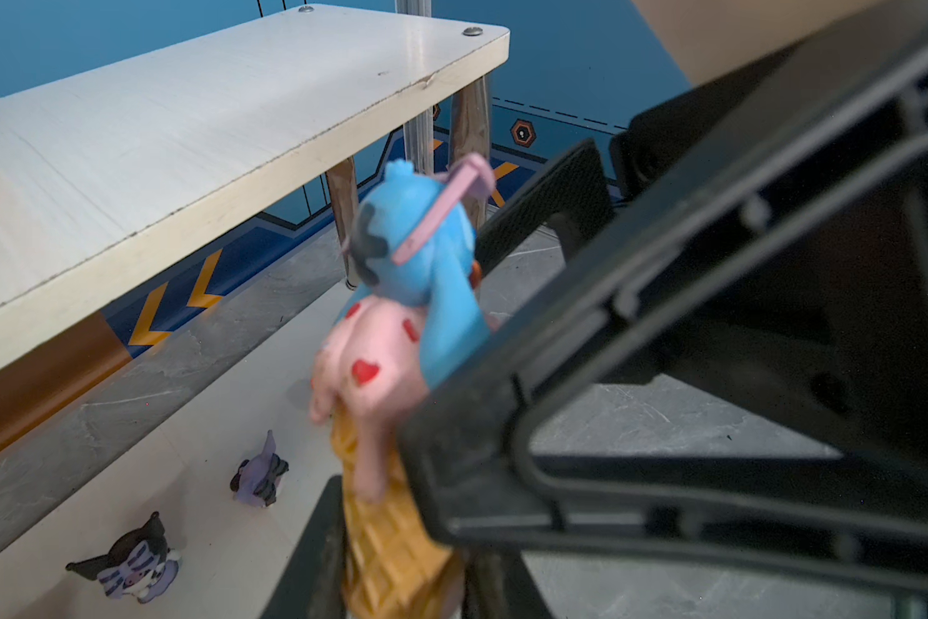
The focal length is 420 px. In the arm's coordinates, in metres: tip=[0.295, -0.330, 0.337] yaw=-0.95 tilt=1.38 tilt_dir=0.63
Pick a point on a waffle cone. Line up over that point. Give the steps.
Waffle cone: at (395, 561)
Where the gripper would land: (407, 494)
Gap right in the picture ~ -0.002 m
Gap up in the picture ~ -0.020 m
Picture right, in the arm's axes = (cos(yaw), sin(yaw)) = (cos(-0.95), sin(-0.95)) = (0.582, -0.813)
Picture up, in the arm's axes = (-sin(yaw), cos(yaw)) = (0.813, 0.582)
Move = gap right * picture right + gap up * picture up = -0.002 * (0.582, -0.813) + (-0.020) * (0.813, 0.582) = (-0.017, -0.010) m
New position = tip + move = (0.295, -0.330) + (-0.017, -0.010) = (0.278, -0.340) m
Distance to move = sqrt((-0.017)**2 + (-0.010)**2) = 0.01972 m
Lined up to begin with (within 0.02 m)? 0.01972 < 0.02, so yes
